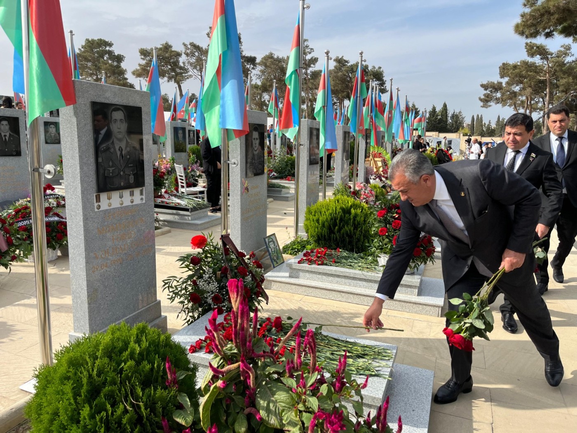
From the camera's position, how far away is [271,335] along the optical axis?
3064mm

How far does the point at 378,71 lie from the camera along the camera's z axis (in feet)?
165

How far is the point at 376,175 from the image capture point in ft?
44.4

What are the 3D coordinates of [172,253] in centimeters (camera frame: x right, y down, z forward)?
(-184, 59, 687)

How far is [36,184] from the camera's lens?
272 centimetres

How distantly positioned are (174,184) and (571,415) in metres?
9.80

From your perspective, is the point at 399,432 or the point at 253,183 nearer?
the point at 399,432

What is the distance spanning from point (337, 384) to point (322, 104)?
7606 millimetres

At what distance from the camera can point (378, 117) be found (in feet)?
52.0

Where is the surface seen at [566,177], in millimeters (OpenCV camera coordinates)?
(3126, -433, 4844)

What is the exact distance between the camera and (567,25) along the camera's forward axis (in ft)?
53.7

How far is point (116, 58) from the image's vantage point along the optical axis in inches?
1538

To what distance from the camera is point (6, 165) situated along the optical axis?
25.6 feet

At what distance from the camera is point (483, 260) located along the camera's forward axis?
8.92 feet

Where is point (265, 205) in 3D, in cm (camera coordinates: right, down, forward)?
(-33, -15, 628)

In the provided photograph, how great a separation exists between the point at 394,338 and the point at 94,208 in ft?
9.38

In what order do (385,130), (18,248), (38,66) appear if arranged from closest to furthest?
(38,66)
(18,248)
(385,130)

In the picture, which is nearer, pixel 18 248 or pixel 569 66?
pixel 18 248

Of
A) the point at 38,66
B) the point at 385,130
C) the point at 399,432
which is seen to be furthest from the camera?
the point at 385,130

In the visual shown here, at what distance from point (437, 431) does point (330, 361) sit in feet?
2.63

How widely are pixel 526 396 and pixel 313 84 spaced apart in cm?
4549

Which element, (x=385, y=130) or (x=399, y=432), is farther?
(x=385, y=130)

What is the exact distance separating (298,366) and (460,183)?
5.15 ft
